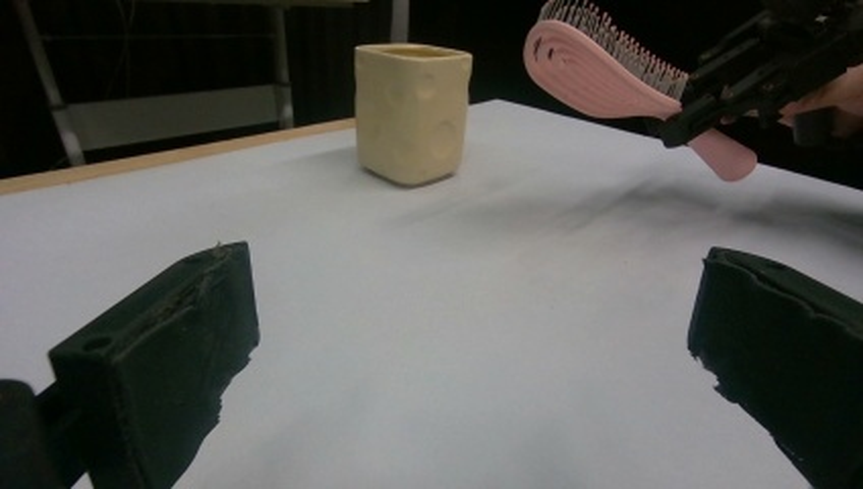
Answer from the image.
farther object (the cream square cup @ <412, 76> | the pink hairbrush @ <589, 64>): cream square cup
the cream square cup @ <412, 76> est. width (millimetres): 96
